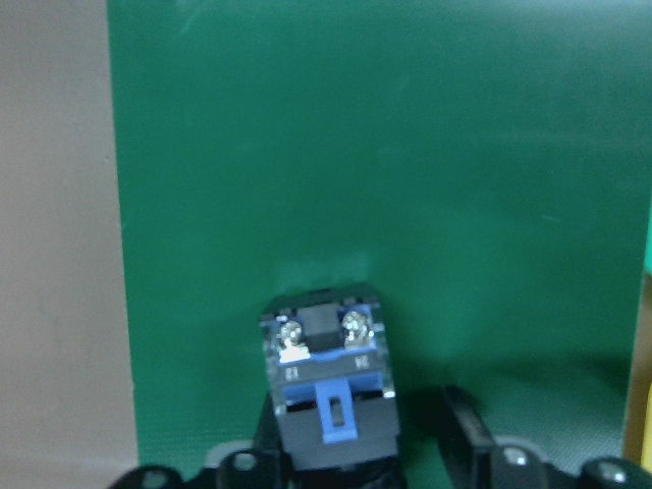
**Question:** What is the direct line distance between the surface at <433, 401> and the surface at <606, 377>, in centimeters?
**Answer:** 4.9

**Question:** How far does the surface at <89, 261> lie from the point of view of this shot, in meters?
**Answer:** 0.219

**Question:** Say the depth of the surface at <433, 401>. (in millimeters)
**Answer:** 138

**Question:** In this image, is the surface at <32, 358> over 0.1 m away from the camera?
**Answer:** Yes

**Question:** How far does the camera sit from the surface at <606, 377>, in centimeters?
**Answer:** 13.2

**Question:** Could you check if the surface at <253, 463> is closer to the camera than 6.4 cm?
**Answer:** No

